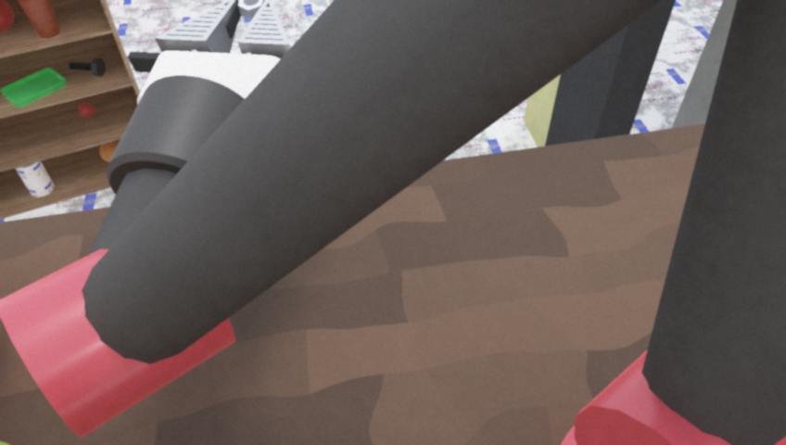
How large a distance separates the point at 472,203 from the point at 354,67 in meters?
0.35

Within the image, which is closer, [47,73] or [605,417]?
[605,417]

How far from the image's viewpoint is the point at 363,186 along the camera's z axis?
176 mm

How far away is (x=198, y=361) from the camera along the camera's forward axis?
289 millimetres

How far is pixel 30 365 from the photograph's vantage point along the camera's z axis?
243mm

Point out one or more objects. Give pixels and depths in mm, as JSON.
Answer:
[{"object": "nut", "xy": [249, 7], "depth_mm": 405}]

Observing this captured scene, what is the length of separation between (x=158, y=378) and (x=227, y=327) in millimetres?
36

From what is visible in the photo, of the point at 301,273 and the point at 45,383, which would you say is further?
the point at 301,273

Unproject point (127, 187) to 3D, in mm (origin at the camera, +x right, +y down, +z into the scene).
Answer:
(-129, -17, 304)

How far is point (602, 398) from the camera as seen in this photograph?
0.25m

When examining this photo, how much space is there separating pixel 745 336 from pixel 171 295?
18.8 cm

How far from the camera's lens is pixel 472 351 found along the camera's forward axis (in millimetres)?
405

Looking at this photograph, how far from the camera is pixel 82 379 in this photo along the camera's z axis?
25.1 cm

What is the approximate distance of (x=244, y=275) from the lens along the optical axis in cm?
21.1

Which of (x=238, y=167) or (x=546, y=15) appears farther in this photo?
(x=238, y=167)

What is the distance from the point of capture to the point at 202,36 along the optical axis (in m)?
0.38

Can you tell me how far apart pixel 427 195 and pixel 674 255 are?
1.007 ft

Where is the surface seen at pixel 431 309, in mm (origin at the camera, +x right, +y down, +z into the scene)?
(26, 59, 428)
